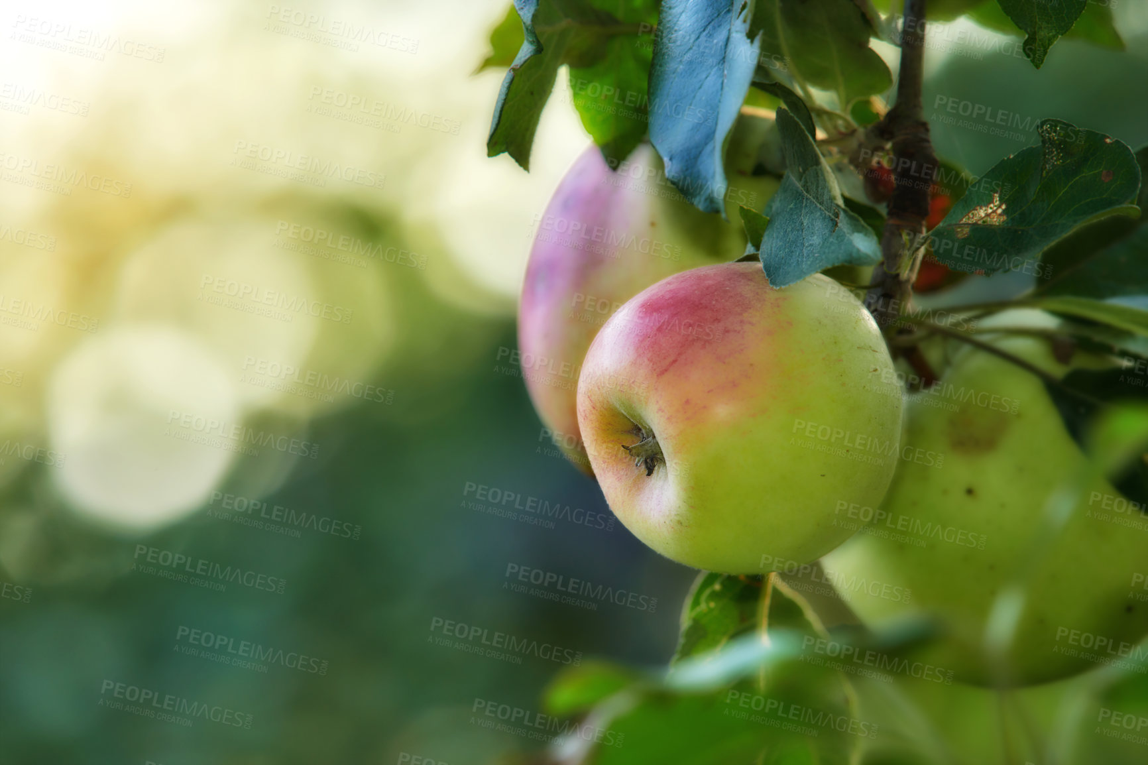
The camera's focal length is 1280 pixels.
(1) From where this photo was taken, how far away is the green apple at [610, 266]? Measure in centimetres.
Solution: 31.7
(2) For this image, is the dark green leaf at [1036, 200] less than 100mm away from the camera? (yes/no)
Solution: no
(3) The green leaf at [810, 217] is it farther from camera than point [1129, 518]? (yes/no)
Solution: no
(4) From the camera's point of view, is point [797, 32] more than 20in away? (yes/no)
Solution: no
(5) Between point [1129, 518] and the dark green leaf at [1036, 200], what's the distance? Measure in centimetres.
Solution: 8.8
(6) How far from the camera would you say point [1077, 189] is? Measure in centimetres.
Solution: 26.5
